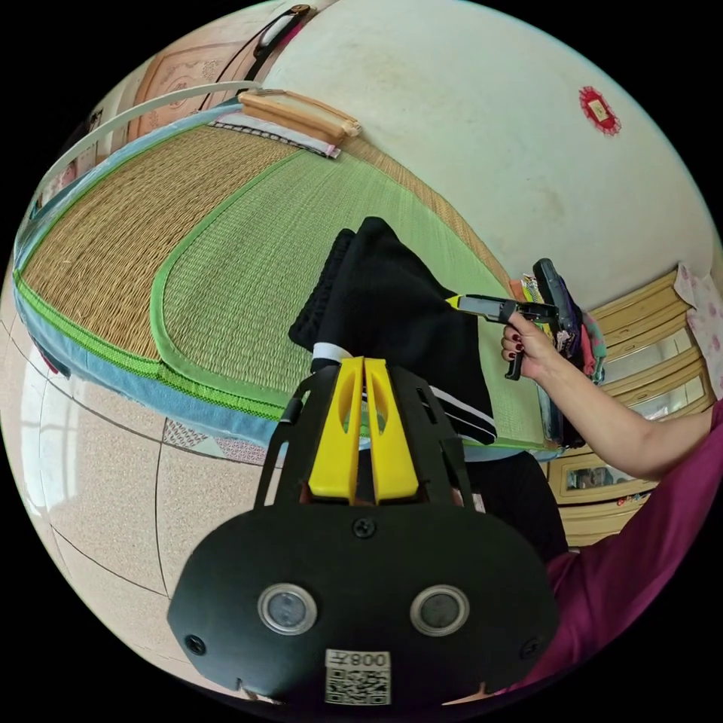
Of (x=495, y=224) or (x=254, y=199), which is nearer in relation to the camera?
(x=254, y=199)

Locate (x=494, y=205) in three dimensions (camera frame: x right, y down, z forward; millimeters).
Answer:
(1042, -1298, 1191)

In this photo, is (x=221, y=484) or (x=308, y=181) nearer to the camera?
(x=308, y=181)

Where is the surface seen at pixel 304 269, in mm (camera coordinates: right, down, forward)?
(-121, -205, 400)

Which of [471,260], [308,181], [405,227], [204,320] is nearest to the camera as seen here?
[204,320]

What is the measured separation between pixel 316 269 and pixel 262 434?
0.344 meters

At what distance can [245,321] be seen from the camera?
305 mm

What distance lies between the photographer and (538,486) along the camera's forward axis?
25.91 inches

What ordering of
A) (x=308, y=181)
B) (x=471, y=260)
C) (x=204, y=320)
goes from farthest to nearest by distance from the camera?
(x=471, y=260) → (x=308, y=181) → (x=204, y=320)

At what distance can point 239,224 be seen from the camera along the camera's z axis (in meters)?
0.333

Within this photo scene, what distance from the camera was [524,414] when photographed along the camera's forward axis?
35.50 inches

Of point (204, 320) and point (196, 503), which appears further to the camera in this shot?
point (196, 503)

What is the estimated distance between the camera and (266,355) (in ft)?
1.018

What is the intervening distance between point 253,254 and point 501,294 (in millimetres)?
1478

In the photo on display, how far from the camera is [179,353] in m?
0.229

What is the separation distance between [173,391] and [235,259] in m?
0.251

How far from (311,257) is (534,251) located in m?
2.173

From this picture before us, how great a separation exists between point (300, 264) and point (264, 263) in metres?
0.077

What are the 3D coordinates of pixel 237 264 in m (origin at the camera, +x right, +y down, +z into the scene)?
(-0.227, -0.189, 0.317)

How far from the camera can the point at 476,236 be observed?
1.352 metres

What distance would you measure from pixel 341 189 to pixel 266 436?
77.7cm

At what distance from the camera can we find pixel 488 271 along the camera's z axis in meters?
1.204

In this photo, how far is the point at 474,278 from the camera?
963mm
